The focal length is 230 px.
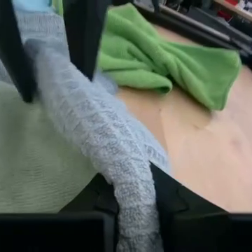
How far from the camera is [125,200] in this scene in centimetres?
6.8

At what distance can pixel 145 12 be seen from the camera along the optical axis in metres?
0.485

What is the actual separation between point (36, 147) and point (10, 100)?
0.038 m

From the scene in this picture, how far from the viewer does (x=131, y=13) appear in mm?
337

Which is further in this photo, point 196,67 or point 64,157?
point 196,67

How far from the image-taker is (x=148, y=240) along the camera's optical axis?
0.067m

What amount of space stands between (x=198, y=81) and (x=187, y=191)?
28.1cm

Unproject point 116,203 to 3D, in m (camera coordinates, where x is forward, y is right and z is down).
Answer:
(0.064, -0.003, 0.022)

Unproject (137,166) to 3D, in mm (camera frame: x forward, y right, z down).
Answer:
(79, 4, 14)

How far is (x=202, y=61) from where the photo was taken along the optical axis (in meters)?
0.343

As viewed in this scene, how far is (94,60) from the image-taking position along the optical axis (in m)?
0.125

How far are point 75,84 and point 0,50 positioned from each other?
0.039 meters

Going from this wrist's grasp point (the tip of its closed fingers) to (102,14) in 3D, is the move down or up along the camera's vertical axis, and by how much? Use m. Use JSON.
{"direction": "up", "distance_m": 0.078}

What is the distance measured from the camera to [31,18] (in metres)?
0.235

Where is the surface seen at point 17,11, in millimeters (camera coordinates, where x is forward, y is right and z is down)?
(234, -117, -124)

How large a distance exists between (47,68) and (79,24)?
0.030m

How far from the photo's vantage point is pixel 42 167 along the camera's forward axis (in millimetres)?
127

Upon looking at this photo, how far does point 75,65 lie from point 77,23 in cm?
2.2

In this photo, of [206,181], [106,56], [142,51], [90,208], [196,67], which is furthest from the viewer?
[196,67]

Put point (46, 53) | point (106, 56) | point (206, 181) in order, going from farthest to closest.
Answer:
point (106, 56), point (206, 181), point (46, 53)

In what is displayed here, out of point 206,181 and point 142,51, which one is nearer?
point 206,181

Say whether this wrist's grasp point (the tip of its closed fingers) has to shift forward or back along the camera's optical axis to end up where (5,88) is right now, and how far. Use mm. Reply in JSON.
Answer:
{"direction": "forward", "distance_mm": 37}

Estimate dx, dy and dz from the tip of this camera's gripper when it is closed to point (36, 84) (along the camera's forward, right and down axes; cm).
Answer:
(0.9, -4.7, -4.1)

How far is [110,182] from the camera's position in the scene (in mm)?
76

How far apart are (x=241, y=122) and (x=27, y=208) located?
0.340m

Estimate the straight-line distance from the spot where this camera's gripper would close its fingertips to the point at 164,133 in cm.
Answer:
15.5
